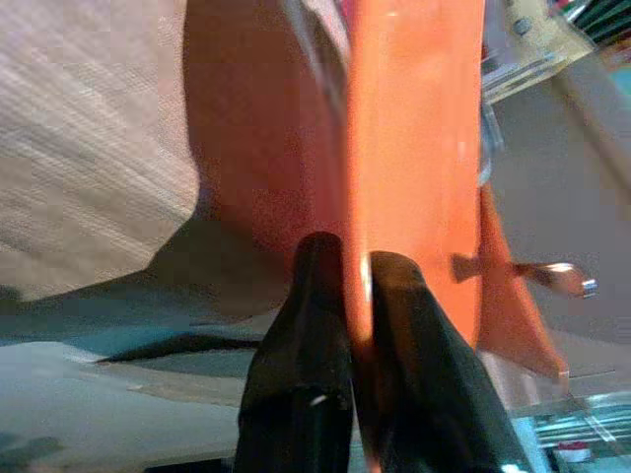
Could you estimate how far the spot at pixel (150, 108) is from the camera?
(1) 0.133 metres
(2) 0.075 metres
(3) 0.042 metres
(2)

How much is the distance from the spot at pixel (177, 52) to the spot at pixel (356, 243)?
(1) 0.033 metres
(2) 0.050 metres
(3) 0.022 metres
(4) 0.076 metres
(2)

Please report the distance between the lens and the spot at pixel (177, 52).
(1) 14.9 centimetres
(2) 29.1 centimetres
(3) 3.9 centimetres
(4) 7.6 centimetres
(4)

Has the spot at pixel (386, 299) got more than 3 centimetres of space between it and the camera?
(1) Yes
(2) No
(1)

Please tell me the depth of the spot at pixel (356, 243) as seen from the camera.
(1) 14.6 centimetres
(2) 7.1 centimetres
(2)

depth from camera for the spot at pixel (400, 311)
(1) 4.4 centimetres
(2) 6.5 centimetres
(2)

